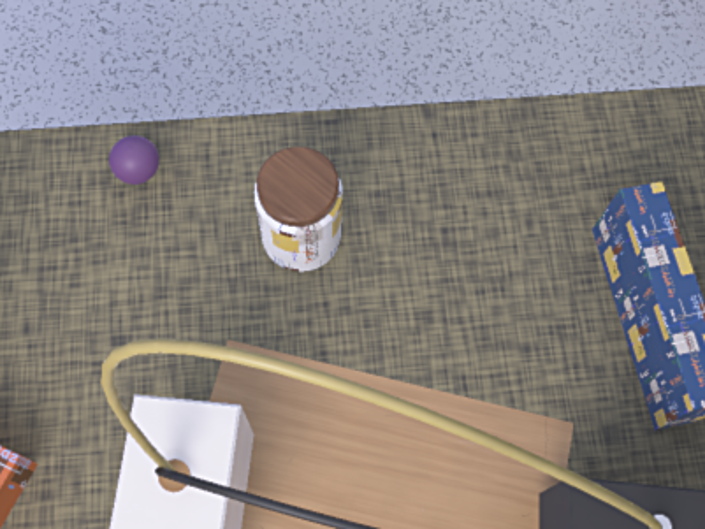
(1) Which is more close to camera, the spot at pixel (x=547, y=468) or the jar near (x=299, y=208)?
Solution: spot at pixel (x=547, y=468)
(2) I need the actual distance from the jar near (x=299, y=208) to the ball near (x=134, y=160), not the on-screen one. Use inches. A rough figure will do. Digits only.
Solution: 7
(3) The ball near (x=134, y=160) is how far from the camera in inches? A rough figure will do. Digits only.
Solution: 32
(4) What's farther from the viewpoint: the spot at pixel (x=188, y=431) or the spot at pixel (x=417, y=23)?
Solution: spot at pixel (x=417, y=23)
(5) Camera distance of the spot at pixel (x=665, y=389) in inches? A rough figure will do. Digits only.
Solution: 30
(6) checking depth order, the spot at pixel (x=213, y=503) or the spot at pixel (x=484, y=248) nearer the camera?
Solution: spot at pixel (x=213, y=503)
